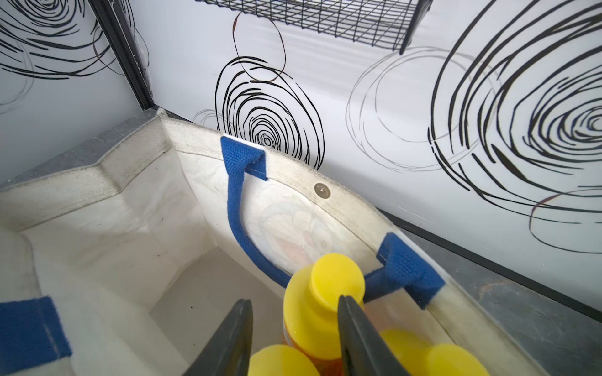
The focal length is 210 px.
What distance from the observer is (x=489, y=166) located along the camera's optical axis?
318mm

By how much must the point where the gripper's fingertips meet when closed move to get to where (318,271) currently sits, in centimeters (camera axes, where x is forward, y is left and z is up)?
(1.5, -1.2, 0.9)

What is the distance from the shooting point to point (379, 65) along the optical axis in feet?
1.038

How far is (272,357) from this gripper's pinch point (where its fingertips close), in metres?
0.044

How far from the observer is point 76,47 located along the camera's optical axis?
0.492 metres

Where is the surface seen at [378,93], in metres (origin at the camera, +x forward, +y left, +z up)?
(0.340, -0.136, 0.141)

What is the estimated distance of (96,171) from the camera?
0.149 meters

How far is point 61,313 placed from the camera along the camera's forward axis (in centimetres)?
12.2

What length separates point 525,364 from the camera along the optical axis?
0.301 ft

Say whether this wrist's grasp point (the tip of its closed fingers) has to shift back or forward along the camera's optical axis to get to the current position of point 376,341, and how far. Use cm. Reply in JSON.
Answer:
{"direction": "back", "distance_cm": 2.8}

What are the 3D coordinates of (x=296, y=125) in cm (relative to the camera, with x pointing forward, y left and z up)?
(45.9, -0.3, 12.6)

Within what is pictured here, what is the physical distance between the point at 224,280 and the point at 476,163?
0.426 m

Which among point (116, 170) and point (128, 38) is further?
point (128, 38)

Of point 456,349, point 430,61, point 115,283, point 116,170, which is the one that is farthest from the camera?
point 430,61

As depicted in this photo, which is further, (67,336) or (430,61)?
(430,61)

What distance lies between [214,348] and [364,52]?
0.368 metres

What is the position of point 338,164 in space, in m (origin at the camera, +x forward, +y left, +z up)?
(0.459, -0.096, 0.047)

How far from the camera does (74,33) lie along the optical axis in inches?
18.91

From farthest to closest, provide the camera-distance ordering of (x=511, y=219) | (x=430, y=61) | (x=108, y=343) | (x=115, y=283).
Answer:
1. (x=511, y=219)
2. (x=430, y=61)
3. (x=115, y=283)
4. (x=108, y=343)

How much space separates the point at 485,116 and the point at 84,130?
34.14 inches

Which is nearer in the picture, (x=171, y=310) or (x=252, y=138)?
(x=171, y=310)

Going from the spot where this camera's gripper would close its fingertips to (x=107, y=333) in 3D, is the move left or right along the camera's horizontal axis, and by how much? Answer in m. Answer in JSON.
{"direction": "left", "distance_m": 0.126}

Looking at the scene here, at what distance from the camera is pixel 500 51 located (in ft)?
0.800

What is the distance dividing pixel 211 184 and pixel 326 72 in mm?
271

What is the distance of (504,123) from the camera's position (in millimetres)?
281

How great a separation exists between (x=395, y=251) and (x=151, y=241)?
0.751ft

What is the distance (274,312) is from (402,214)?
0.317 meters
